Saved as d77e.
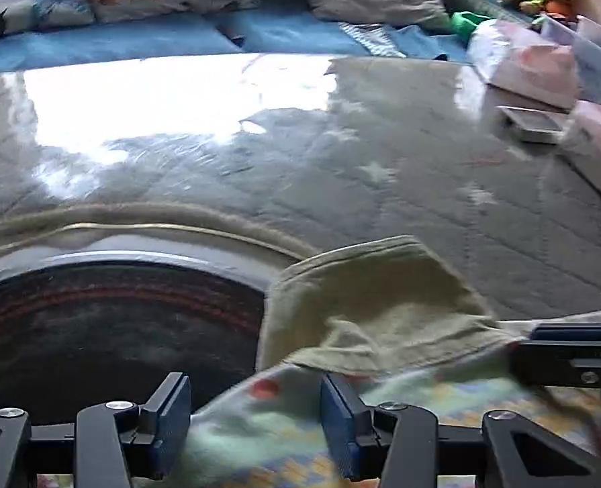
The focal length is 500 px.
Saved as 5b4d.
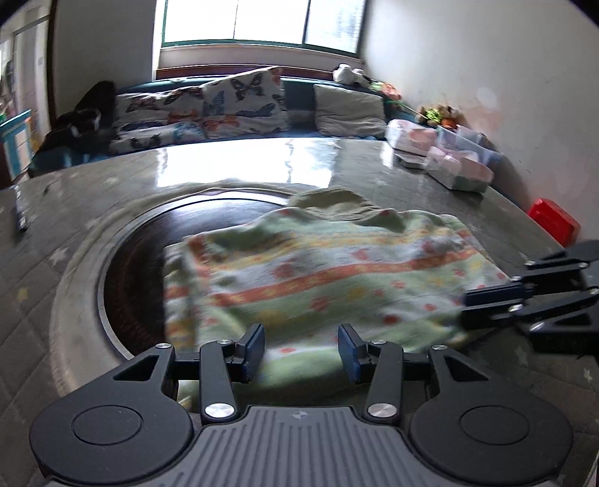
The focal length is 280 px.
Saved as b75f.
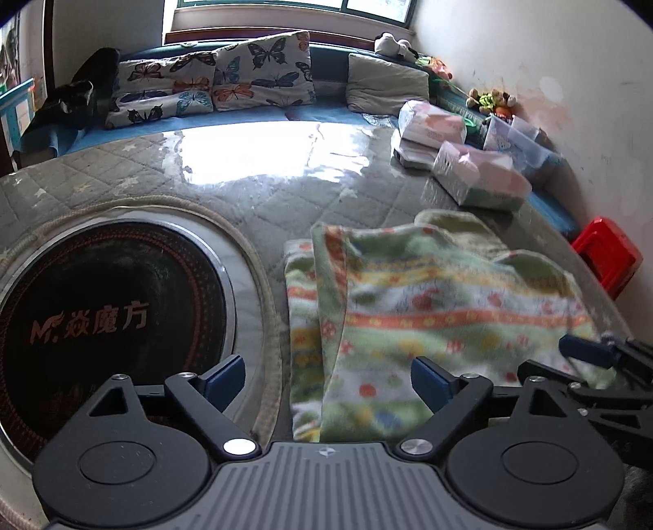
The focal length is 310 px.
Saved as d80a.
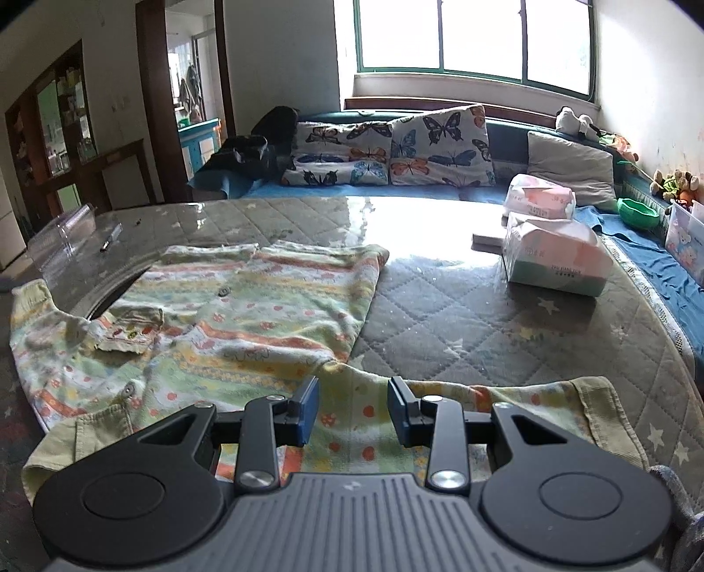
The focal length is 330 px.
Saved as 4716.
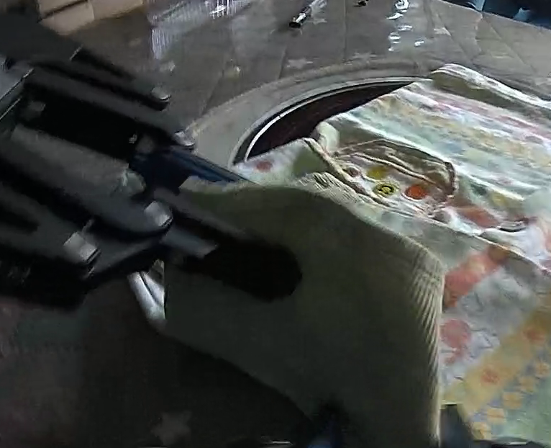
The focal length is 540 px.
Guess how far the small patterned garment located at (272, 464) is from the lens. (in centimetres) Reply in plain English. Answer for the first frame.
Relative to the camera, the small patterned garment located at (272, 464) sits at a depth of 13.6 cm.
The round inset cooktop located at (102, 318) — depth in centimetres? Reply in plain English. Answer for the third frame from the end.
From the lens, the round inset cooktop located at (102, 318) is about 17.7 cm away.
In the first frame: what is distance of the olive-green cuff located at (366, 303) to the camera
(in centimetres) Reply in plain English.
The olive-green cuff located at (366, 303) is at a depth of 20.9 cm.
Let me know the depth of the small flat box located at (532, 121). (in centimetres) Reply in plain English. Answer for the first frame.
Seen from the camera, the small flat box located at (532, 121) lies at a depth of 42.6 cm.
